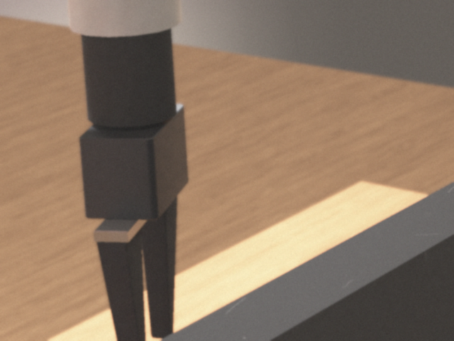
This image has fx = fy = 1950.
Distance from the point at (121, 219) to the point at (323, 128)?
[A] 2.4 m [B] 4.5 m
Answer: B
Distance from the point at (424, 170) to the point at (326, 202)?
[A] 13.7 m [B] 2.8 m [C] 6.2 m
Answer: B
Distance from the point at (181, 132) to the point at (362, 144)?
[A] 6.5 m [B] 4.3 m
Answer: B
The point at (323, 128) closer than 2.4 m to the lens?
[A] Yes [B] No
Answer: B
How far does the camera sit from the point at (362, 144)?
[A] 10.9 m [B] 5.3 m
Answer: B
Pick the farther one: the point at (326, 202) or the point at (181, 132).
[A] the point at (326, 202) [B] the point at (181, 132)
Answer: A
